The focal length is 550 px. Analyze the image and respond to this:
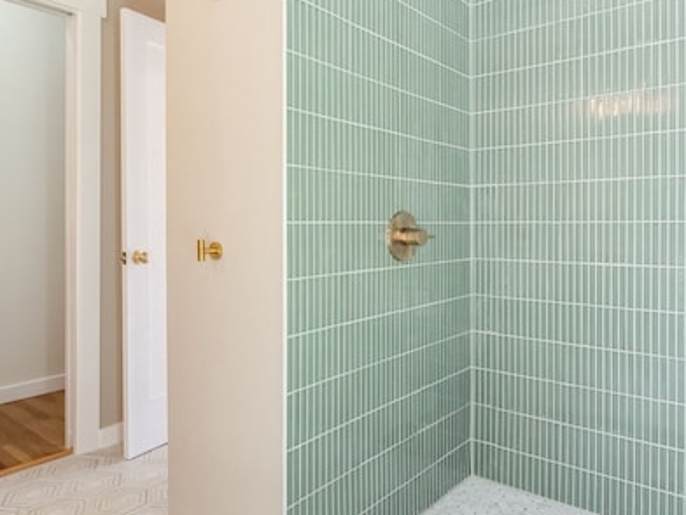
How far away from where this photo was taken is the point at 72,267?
2.48m

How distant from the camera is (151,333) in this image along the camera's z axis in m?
2.51

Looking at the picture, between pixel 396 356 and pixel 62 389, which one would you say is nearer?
pixel 396 356

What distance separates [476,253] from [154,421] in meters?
1.61

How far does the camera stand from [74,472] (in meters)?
2.34

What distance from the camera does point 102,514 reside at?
2.01 metres

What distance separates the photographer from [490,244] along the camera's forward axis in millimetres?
1966

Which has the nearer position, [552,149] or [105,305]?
[552,149]

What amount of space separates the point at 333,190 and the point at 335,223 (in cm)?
9

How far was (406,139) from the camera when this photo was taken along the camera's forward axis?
5.54ft

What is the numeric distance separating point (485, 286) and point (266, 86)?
3.58 feet

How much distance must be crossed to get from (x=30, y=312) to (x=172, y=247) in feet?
7.51

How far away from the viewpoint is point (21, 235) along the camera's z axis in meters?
3.43

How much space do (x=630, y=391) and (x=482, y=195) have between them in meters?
0.82

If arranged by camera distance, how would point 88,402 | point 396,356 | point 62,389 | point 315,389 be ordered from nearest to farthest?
point 315,389 < point 396,356 < point 88,402 < point 62,389

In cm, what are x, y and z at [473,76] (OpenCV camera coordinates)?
(48, -67, 197)

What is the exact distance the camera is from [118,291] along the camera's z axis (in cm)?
262

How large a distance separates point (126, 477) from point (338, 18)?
1.91 meters

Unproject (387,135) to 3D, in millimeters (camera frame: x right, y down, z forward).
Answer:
(137, -361, 1618)

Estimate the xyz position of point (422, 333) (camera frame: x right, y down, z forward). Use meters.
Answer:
(0.27, 0.25, 1.79)

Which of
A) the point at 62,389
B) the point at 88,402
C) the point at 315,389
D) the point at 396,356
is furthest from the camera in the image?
the point at 62,389

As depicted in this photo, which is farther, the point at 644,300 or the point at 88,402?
the point at 88,402

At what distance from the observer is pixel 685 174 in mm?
1520
